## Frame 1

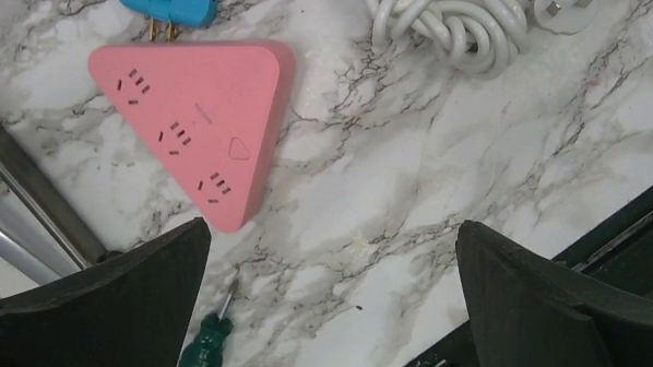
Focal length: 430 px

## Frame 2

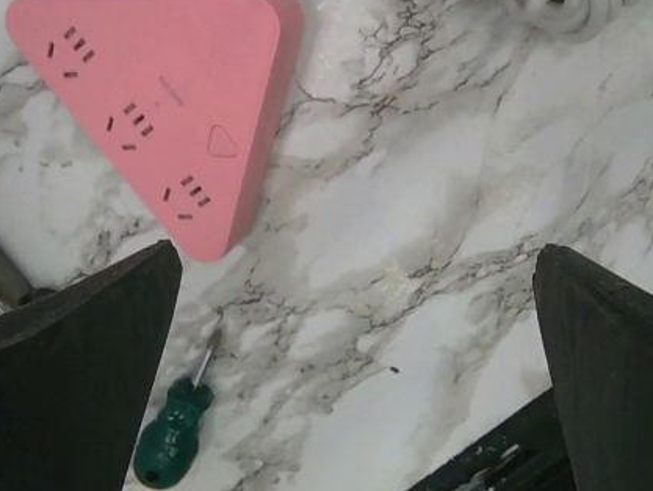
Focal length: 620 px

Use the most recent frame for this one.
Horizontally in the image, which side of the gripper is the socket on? left
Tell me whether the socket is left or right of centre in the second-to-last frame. left
